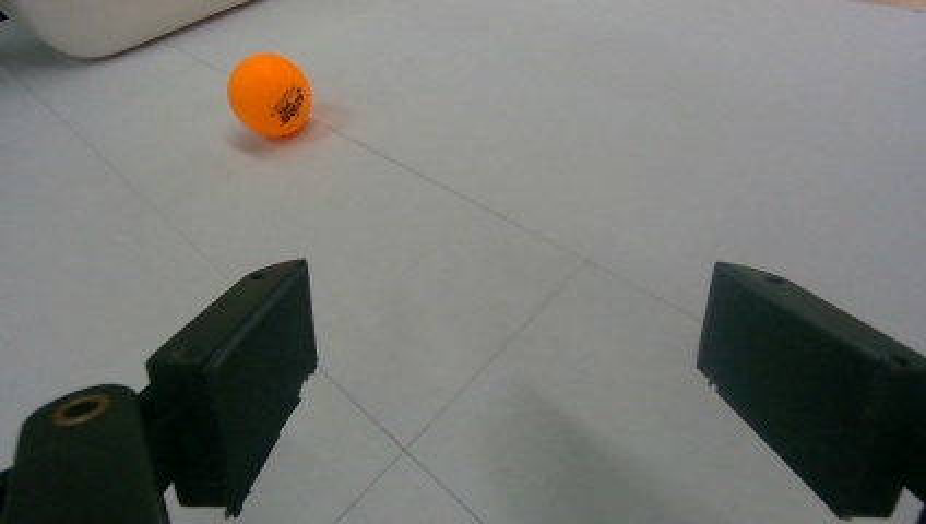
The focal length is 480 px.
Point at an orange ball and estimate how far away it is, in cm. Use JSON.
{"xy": [267, 84], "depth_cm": 22.6}
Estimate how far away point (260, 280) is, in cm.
8.6
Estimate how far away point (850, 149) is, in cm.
20.8
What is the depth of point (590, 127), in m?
0.235
